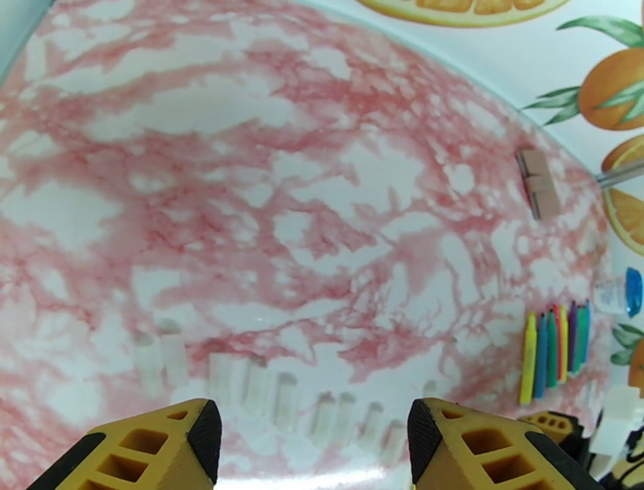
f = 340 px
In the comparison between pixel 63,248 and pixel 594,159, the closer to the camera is pixel 63,248.
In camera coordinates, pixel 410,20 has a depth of 35.0 cm.
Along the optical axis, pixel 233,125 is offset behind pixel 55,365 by 8.4 cm.
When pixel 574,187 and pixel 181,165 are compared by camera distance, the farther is pixel 574,187.
